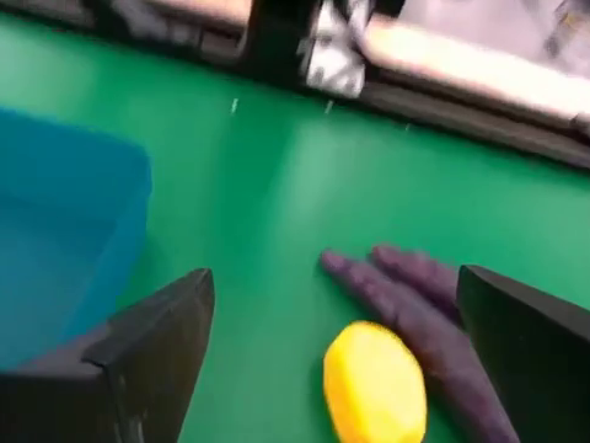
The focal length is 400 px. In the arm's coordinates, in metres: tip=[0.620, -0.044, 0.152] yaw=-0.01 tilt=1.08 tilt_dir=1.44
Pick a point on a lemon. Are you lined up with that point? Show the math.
Lemon: at (374, 384)
Going straight down, the gripper lands at: (249, 431)
Gap right in the picture ≈ 0.056 m
Gap up in the picture ≈ 0.014 m
Picture right, in the arm's axes = (cos(yaw), sin(yaw)) = (cos(-0.01), sin(-0.01)) = (1.000, -0.010)
Picture up, in the arm's axes = (-sin(yaw), cos(yaw)) = (0.010, 1.000)
Move = gap right × picture right + gap up × picture up = 0.056 × (1.000, -0.010) + 0.014 × (0.010, 1.000) = (0.056, 0.013) m
Goal = tip + move = (0.620, -0.044) + (0.056, 0.013) = (0.676, -0.031) m
Distance to move = √(0.056² + 0.013²) = 0.057 m
Lined up (within 0.02 m)? 0.057 ≥ 0.02, so no
